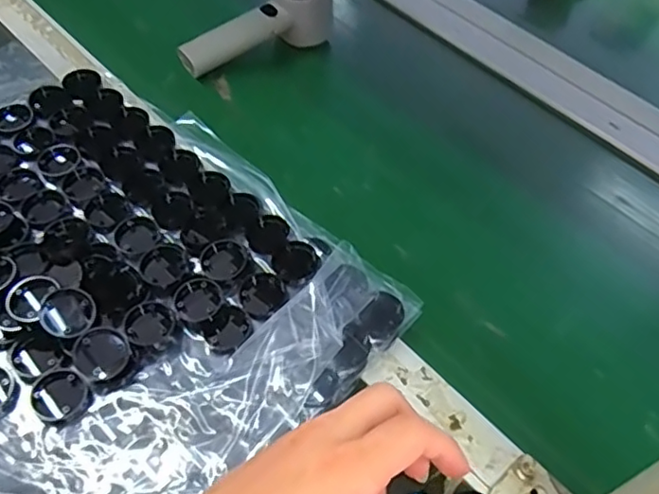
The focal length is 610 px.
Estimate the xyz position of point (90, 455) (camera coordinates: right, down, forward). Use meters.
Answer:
(-0.131, 0.114, 0.333)

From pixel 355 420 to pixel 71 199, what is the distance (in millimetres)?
259

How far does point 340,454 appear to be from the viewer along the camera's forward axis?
282 mm

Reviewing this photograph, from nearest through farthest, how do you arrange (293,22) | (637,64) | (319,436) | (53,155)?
(319,436), (53,155), (293,22), (637,64)

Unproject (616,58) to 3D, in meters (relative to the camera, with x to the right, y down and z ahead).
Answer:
(0.876, -0.576, 1.845)

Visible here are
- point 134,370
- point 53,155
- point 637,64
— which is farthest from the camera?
point 637,64

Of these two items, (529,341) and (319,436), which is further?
(529,341)

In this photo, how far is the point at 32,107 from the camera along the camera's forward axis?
48.2 cm

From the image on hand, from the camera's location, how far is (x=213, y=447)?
1.115 feet

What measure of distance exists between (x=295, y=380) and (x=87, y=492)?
12.5 cm

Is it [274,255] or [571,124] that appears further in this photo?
[571,124]

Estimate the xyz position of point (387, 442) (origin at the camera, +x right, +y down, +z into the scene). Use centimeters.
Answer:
(2.8, 9.3, 29.0)

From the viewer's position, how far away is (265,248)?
41.3cm

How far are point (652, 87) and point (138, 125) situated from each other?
1789 mm

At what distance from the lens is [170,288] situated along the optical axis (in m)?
0.39

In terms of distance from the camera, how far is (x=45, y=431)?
0.34 meters

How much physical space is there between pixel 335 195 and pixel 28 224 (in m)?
0.22

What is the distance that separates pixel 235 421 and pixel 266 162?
0.686 feet

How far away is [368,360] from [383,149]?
27.1cm

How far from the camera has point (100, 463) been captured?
331 mm

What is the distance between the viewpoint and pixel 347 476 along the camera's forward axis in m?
0.28

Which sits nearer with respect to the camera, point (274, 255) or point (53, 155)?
point (274, 255)

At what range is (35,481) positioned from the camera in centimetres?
32.2
